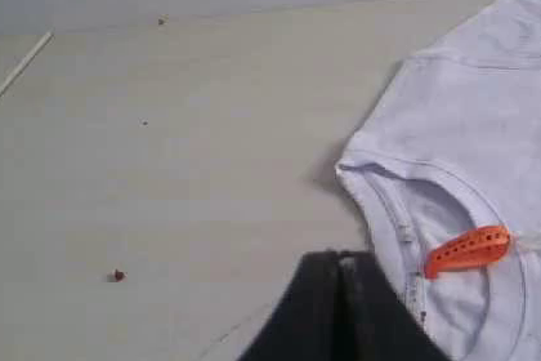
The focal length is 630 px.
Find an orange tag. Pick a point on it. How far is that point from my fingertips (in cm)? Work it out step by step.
Where the fingertips would meet: pixel (339, 299), depth ≈ 12.0 cm
Orange tag: pixel (468, 250), depth ≈ 34.5 cm
Ahead = object depth - fingertip depth = 34.5 - 12.0 = 22.5 cm
Right of the fingertips ≈ 7.3 cm
Down from the fingertips ≈ 3.4 cm
Distance = √(ahead² + right² + down²) = √(22.5² + 7.3² + 3.4²) = 23.9 cm
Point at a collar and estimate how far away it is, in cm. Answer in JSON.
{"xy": [436, 190], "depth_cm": 40.7}
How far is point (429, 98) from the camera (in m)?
0.504
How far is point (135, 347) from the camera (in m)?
0.338
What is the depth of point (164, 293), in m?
0.367
